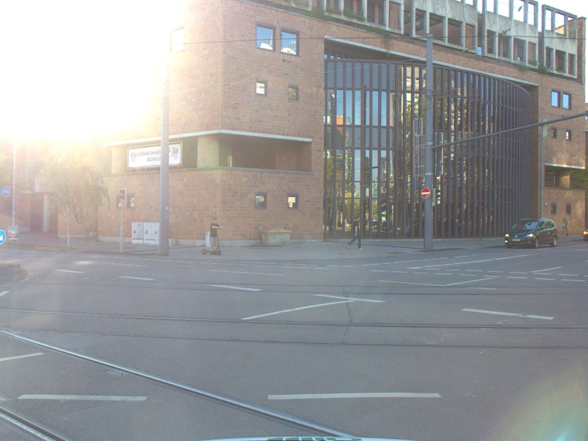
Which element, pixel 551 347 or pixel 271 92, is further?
pixel 271 92

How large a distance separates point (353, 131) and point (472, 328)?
32.4 m

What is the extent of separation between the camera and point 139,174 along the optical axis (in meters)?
39.3

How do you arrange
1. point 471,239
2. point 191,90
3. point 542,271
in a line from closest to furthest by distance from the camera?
point 542,271 < point 191,90 < point 471,239

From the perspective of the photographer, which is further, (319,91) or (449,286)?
(319,91)

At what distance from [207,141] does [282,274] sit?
2087cm

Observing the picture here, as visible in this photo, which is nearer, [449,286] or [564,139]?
[449,286]

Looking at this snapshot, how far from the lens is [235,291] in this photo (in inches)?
492

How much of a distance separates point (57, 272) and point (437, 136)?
917 inches

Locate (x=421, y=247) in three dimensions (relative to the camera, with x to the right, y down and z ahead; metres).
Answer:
(7.14, 1.45, 33.42)

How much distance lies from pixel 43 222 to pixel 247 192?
29.1 meters

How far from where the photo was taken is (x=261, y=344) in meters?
7.38

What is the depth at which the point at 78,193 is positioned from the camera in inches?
1336

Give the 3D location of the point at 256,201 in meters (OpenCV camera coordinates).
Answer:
(-2.32, -1.10, 36.32)

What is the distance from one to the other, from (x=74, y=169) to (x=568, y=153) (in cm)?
4440

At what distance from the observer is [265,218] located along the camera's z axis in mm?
36634

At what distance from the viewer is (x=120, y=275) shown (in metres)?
16.3

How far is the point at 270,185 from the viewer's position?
121 ft

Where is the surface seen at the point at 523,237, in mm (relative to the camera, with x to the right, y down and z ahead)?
(13474, 945, 35148)

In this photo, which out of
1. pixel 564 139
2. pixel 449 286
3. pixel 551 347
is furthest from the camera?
pixel 564 139

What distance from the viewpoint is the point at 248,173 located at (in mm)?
35912

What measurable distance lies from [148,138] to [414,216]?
18.6 metres

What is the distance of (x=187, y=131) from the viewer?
3645 centimetres
